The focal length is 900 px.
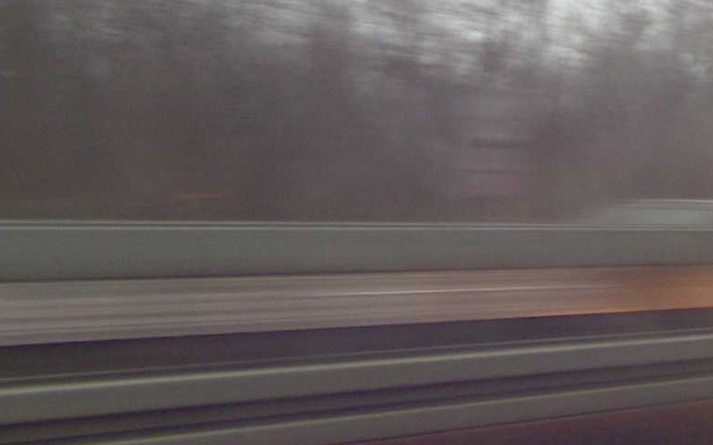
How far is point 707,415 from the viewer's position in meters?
4.98

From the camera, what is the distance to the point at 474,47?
3194 centimetres

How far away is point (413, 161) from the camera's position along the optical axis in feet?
105

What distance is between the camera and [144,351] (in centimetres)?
361

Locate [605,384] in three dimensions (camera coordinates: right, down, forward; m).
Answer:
(1.14, 0.72, 4.06)

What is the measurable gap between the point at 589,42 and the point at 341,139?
24.9 meters

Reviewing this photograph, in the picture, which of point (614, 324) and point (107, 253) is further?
point (614, 324)

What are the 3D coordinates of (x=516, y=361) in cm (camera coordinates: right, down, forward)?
(70, 59, 390)

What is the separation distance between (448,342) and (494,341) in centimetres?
21

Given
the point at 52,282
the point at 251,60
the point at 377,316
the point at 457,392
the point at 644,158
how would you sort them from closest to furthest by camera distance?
the point at 52,282
the point at 457,392
the point at 377,316
the point at 251,60
the point at 644,158

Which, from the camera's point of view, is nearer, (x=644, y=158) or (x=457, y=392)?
(x=457, y=392)

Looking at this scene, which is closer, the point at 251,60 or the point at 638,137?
the point at 251,60

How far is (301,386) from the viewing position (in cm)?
352

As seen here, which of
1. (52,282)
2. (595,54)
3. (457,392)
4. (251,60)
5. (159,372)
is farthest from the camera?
(595,54)

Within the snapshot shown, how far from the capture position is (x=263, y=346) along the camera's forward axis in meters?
3.83

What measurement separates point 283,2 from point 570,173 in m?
13.6

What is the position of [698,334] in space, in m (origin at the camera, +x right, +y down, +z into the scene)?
(1.76, 0.56, 4.48)

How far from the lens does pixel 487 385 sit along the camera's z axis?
12.7ft

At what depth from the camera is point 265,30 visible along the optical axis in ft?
101

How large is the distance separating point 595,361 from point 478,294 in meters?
0.61

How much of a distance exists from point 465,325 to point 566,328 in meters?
0.51

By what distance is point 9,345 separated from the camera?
3774 mm

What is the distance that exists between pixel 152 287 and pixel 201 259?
21 centimetres
